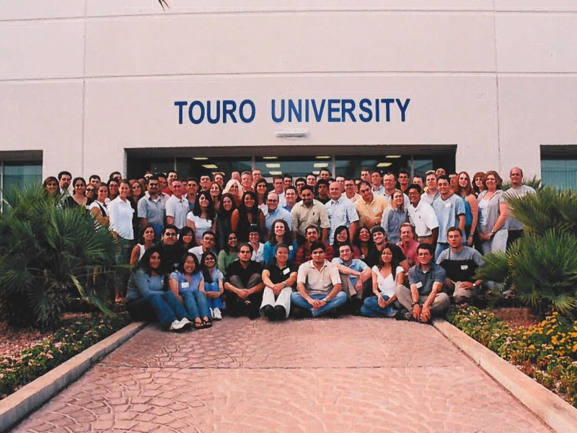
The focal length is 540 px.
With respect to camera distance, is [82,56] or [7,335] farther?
[82,56]

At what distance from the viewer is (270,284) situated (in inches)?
304

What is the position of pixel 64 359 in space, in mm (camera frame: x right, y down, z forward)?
(-2236, 1422, 5459)

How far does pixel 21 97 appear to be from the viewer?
42.2 feet

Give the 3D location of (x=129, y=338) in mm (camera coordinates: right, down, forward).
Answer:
(-1940, 1492, 6664)

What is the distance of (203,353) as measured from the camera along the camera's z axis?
235 inches

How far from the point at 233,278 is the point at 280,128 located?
17.8 feet

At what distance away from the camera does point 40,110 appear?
1276 centimetres

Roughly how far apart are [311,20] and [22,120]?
281 inches

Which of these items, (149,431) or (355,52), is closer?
(149,431)

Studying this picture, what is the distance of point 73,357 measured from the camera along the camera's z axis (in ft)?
18.1

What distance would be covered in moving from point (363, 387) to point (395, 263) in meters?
3.31

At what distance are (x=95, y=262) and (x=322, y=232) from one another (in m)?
3.55

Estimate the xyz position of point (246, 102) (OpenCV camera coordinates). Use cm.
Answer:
(-96, -259, 1245)

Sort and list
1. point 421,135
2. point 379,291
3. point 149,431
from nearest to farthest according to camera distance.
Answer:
point 149,431, point 379,291, point 421,135

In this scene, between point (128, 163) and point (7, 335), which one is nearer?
point (7, 335)

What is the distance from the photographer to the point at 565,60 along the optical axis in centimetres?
1250

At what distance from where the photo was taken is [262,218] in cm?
855

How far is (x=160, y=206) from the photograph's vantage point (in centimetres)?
924

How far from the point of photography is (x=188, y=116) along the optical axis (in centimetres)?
1253

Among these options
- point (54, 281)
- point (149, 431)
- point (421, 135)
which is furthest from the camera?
point (421, 135)

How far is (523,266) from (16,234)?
612cm

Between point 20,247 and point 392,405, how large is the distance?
182 inches
